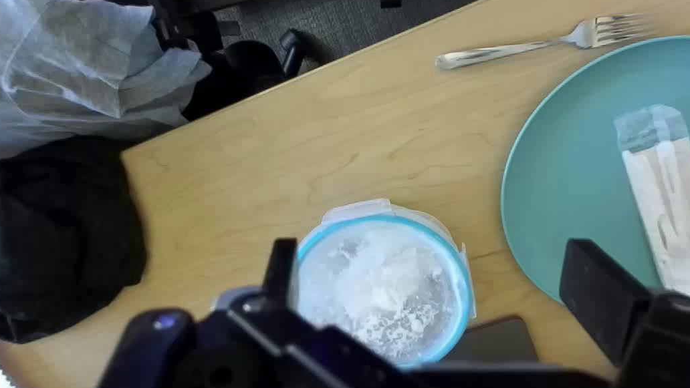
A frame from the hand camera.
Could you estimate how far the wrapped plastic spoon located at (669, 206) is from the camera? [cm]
45.0 cm
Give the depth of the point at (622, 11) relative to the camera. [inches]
16.3 in
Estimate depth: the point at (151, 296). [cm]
54.0 cm
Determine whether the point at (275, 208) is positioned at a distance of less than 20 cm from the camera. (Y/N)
N
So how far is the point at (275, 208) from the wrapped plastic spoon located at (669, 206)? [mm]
368 mm
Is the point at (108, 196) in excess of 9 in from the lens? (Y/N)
Y
